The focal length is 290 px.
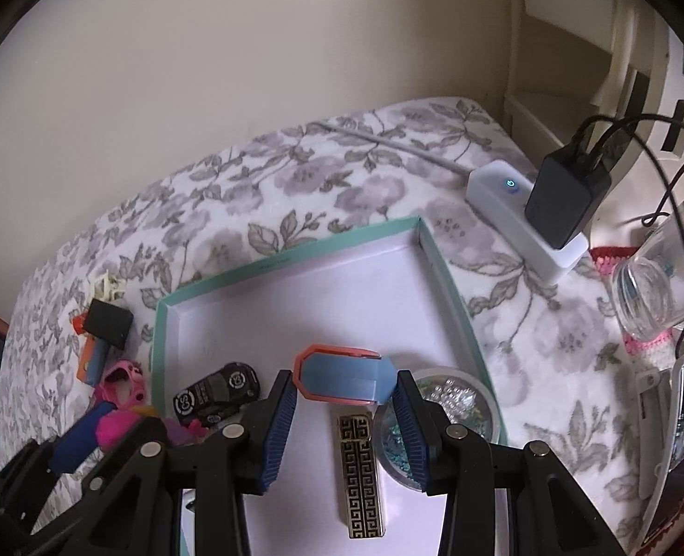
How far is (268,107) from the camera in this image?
35.0 cm

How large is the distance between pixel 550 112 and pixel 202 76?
522 mm

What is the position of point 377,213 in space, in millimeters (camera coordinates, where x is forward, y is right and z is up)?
(246, 31, 57)

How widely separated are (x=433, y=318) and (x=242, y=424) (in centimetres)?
14.5

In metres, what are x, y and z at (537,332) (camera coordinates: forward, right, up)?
(0.167, 0.140, -0.036)

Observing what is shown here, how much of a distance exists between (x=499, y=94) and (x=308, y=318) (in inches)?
18.04

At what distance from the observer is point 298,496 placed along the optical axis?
0.468 feet

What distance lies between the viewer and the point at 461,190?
0.798ft

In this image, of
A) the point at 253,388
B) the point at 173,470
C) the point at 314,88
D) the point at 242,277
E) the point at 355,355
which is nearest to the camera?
the point at 173,470

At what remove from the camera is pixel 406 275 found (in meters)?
0.208

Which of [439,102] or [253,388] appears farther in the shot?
[439,102]

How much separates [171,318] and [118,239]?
0.797 feet

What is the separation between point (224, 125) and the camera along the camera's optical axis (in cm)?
35.9

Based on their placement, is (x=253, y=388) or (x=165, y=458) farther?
(x=253, y=388)

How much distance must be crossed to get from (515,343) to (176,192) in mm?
430

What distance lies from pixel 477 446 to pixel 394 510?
0.367 feet

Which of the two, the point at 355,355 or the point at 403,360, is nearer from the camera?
the point at 355,355

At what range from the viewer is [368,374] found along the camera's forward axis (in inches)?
3.84

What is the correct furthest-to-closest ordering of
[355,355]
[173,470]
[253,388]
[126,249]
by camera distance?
[126,249], [253,388], [355,355], [173,470]

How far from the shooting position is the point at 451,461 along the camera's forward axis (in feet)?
0.212

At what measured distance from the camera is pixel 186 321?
8.99 inches

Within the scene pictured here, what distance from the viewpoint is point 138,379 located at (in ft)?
0.662

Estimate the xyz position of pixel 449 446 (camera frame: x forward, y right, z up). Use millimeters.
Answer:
(68, 31, -48)
